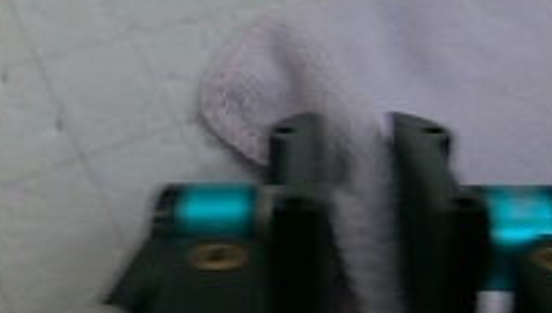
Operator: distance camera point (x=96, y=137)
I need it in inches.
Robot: 4.5 in.
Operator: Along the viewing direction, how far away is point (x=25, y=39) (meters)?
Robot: 0.119 m.
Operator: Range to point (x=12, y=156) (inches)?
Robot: 4.2 in.
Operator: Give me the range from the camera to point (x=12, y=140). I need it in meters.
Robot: 0.108 m.
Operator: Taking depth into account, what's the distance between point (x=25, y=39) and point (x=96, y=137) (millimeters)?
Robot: 26 mm.
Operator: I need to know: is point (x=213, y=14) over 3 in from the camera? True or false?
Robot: True.
